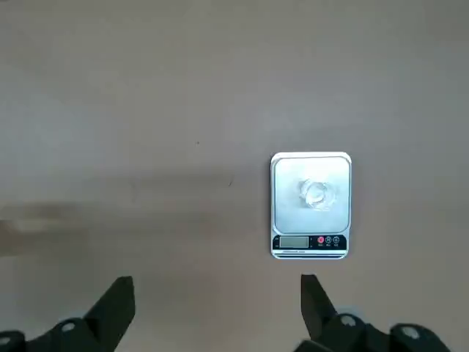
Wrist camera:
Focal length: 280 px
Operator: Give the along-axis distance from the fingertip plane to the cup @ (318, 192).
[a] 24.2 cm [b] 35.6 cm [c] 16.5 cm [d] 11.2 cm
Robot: b
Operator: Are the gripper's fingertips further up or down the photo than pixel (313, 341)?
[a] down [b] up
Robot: b
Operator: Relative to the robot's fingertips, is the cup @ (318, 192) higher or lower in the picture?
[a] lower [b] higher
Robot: b
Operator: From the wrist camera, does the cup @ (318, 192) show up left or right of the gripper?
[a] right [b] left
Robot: a
